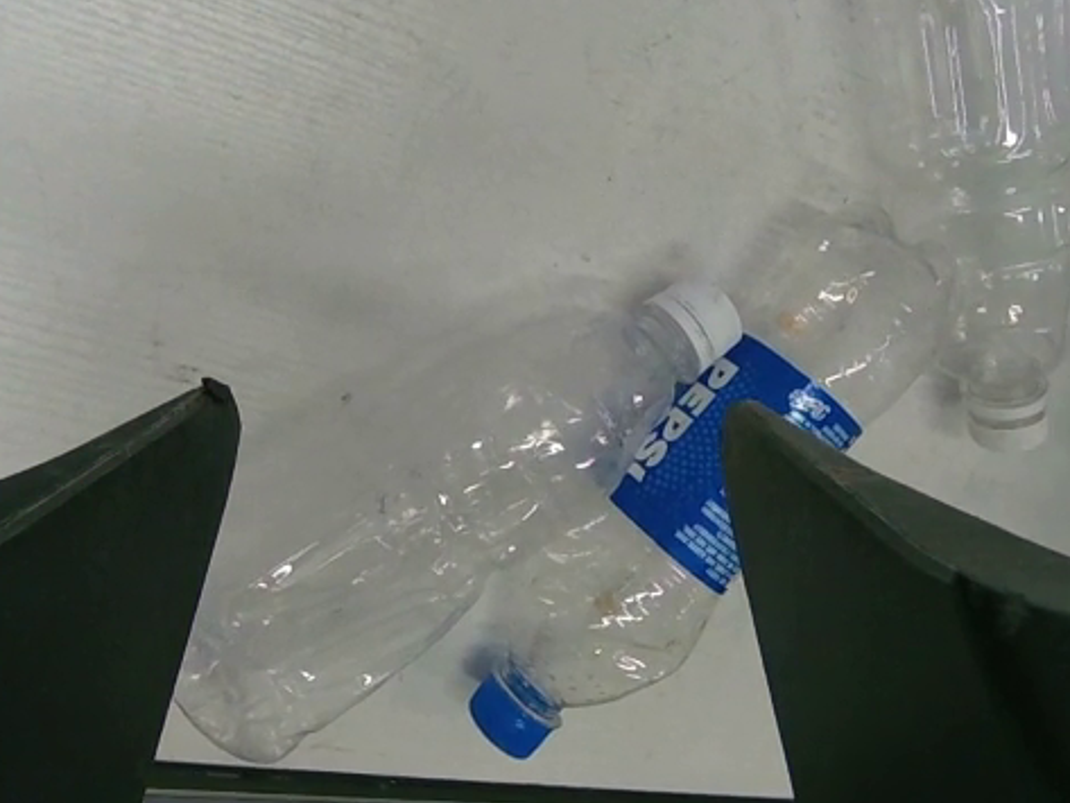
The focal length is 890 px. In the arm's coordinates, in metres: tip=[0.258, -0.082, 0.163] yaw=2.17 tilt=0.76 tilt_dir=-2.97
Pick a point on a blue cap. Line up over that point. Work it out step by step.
Blue cap: pixel (512, 711)
Where the gripper would land: (322, 276)
Gap right in the image ~ 0.056 m
Gap up in the image ~ -0.153 m
Image right, in the arm's axes = (cos(yaw), sin(yaw)) = (cos(2.17), sin(2.17)) = (-0.564, 0.826)
Image up, in the arm's axes = (-sin(yaw), cos(yaw)) = (-0.826, -0.564)
Move = gap right * image right + gap up * image up = 0.056 * (-0.564, 0.826) + (-0.153) * (-0.826, -0.564) = (0.095, 0.133) m
New position = tip + move = (0.258, -0.082) + (0.095, 0.133) = (0.353, 0.051) m
Distance to move = sqrt(0.095**2 + 0.133**2) = 0.163 m
Lined up before moving (within 0.02 m)? 0.163 >= 0.02, so no
